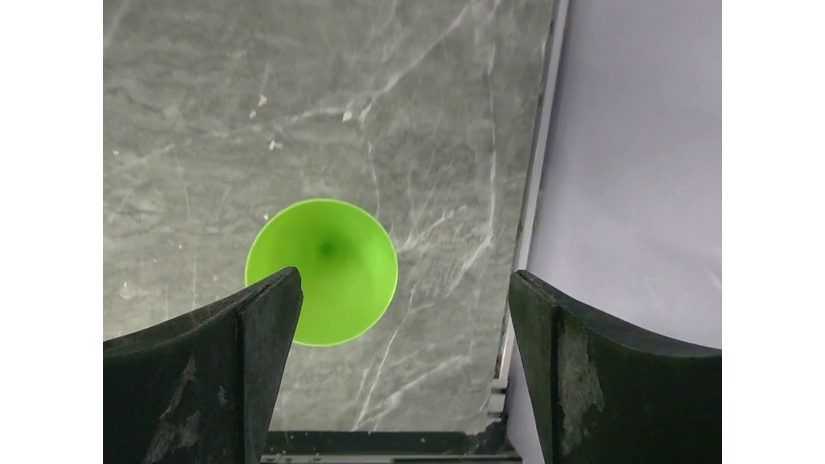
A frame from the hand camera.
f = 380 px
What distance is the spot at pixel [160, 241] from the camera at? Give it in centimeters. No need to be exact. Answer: ~34 cm
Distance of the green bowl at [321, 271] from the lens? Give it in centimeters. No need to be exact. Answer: ~30 cm
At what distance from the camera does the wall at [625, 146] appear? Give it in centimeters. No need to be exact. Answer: ~34 cm
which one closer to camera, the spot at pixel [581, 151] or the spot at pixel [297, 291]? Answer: the spot at pixel [297, 291]
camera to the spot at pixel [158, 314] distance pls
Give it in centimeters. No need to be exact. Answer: ~34 cm
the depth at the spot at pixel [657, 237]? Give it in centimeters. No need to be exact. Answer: ~30 cm
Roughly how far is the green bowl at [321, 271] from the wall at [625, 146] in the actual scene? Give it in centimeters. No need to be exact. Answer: ~29 cm
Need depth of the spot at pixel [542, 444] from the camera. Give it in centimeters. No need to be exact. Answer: ~11 cm
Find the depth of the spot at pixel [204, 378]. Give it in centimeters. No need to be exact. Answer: ~8 cm
